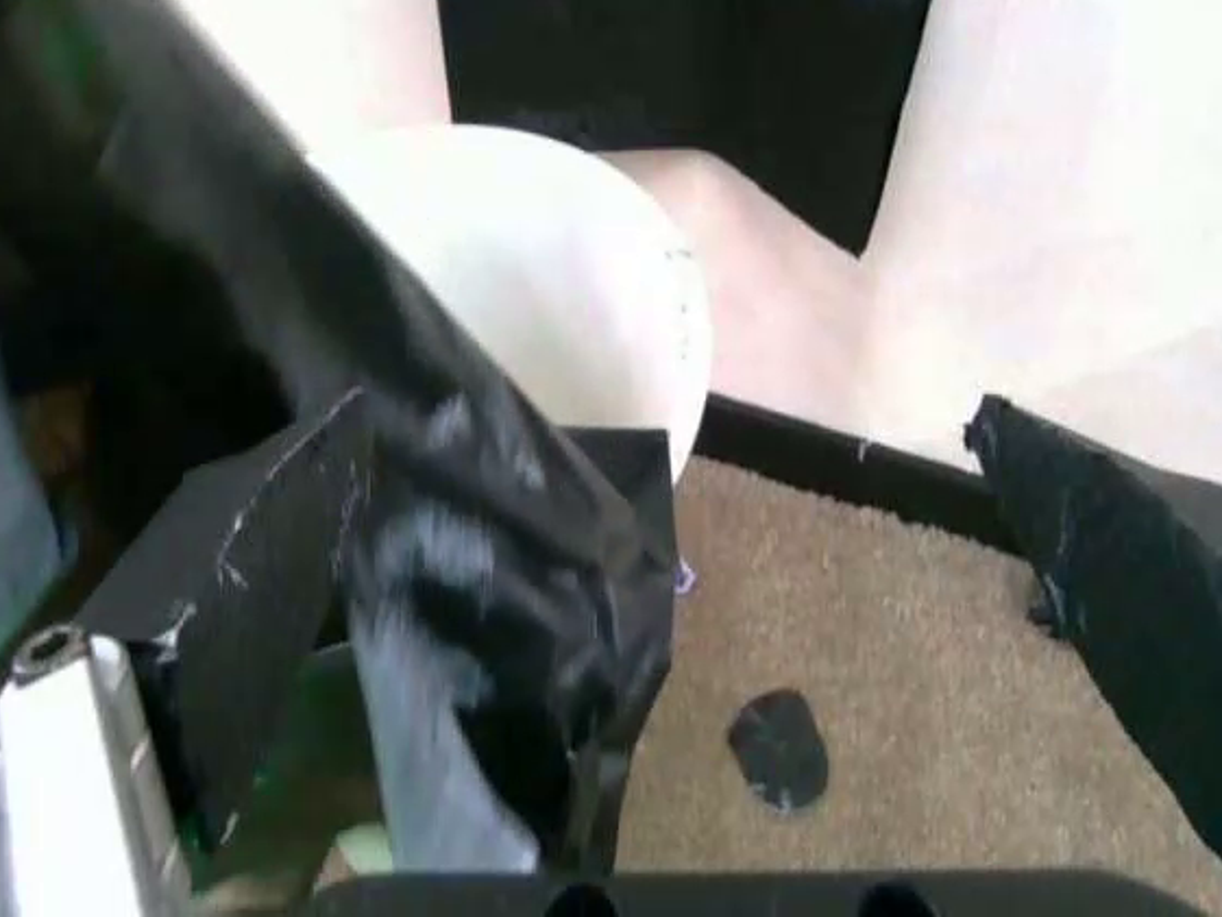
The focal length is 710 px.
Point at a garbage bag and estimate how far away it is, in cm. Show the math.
Location: (735, 14)
Opposite edges: (447, 60), (913, 60)
Size in the image = 913 - 447 = 466 px
Actual size ~ 27.9 cm
Distance from the camera = focal length * actual size / size in the image = 710 * 27.9 / 466 = 42.5 cm
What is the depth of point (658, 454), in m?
0.255
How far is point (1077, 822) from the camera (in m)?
0.459
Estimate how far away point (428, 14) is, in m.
0.521
